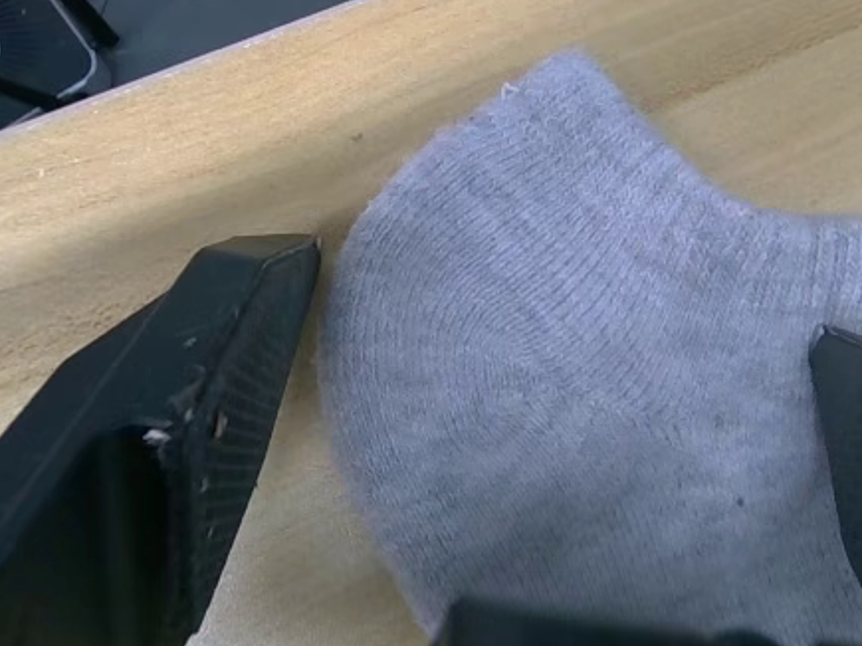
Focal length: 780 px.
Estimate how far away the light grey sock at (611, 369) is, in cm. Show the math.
Physical size ~ 6.6 cm
Edges: (330, 299), (815, 420)
Size in the image = sqrt((815 - 330)**2 + (420 - 299)**2) = 500 px
Distance from the camera = focal length * physical size / size in the image = 780 * 6.6 / 500 = 10.3 cm
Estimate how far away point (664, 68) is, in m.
0.12
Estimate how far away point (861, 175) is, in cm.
12.3
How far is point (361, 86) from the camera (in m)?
0.12
